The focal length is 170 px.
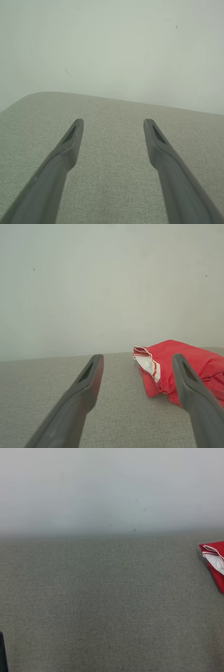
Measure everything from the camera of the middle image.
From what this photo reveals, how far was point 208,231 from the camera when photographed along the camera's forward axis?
19.54 inches

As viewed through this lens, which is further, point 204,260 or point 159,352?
point 204,260

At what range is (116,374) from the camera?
38.9 cm

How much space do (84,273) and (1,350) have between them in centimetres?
42.0

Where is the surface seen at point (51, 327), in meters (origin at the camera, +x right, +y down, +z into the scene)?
(-0.207, -0.029, 0.652)

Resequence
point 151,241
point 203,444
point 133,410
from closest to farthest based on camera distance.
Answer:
point 203,444 < point 133,410 < point 151,241

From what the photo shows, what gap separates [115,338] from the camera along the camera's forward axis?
25.51 inches

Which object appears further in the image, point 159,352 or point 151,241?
point 151,241

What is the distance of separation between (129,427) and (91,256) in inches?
19.37

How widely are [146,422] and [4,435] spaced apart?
0.710 feet

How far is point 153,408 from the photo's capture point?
28.6cm

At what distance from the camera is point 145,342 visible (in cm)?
64.3

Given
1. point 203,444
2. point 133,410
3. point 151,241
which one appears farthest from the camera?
point 151,241

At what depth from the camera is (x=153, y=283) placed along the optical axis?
22.31 inches

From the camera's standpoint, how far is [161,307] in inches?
23.34

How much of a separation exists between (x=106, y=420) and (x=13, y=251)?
1.853 ft

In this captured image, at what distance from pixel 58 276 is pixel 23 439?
18.31 inches

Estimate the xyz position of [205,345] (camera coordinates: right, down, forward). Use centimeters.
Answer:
(36.2, 3.6, 62.7)

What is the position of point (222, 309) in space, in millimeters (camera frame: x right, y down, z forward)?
(398, -98, 576)

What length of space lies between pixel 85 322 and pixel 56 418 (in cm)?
57.2

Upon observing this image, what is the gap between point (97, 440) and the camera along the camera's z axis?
25.3cm

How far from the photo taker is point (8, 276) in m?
0.60

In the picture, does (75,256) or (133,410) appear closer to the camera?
(133,410)
